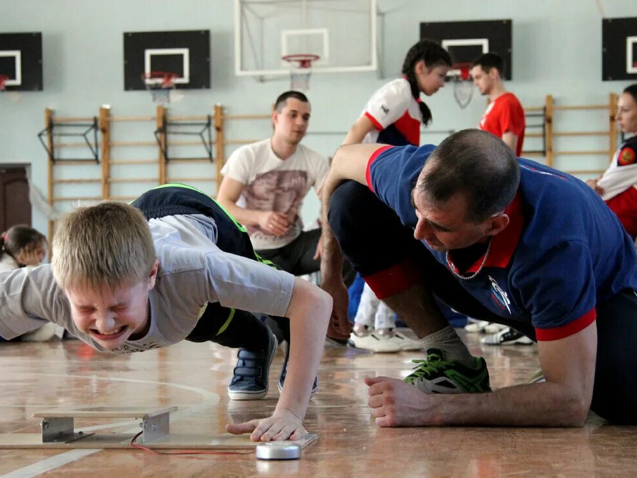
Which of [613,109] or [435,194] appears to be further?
[613,109]

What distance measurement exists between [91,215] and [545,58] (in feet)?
32.7

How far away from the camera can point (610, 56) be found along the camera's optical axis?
10735 mm

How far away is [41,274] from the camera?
6.52ft

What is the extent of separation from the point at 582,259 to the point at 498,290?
252 mm

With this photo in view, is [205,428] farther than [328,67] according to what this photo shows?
No

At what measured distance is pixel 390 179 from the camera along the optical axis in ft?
7.40

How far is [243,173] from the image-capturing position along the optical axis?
17.2 ft

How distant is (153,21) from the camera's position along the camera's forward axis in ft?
37.5

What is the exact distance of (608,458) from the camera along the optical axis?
1.77 m

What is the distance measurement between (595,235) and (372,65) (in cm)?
878

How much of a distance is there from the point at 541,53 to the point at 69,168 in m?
6.41

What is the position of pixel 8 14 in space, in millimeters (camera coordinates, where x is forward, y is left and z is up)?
(11631, 4281, 3094)

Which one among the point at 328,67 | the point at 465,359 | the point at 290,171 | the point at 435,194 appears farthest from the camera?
the point at 328,67

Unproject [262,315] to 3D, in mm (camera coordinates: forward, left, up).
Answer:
(3569, 236, -322)

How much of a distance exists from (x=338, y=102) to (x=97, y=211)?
31.1 feet

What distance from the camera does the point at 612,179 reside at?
4.97m

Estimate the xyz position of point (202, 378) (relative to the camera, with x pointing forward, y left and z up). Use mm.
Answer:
(3314, 453, -546)

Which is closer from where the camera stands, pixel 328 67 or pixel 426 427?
pixel 426 427

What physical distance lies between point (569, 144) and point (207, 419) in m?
9.50

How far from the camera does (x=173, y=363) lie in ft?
12.9

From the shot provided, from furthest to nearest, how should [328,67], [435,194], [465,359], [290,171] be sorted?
[328,67] → [290,171] → [465,359] → [435,194]

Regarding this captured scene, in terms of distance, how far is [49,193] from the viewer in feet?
37.4
